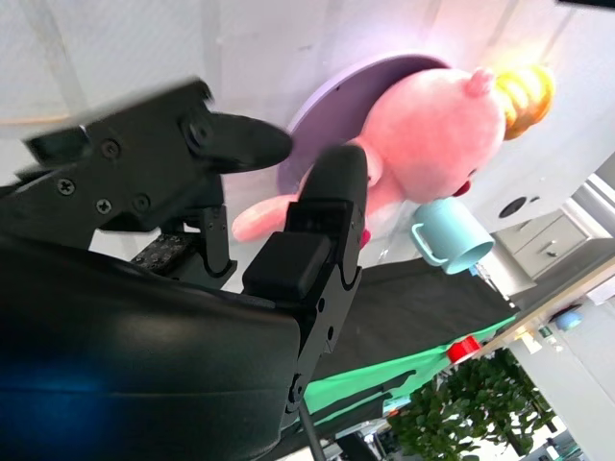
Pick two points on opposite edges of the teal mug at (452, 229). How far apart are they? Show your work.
Actual size ≈ 8.8 cm
Endpoints: (423, 256), (471, 214)
Size in pixels = √((471 − 423)² + (256 − 214)²) = 64 px
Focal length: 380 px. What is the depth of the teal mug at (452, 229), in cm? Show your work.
Distance from the camera = focal length × actual size / size in pixels = 380 × 8.8 / 64 = 52.3 cm
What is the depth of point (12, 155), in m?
0.244
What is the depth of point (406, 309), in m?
1.030
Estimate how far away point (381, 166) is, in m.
0.293
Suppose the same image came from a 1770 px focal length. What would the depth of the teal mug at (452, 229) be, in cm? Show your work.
Distance from the camera = focal length × actual size / size in pixels = 1770 × 8.8 / 64 = 243.4 cm
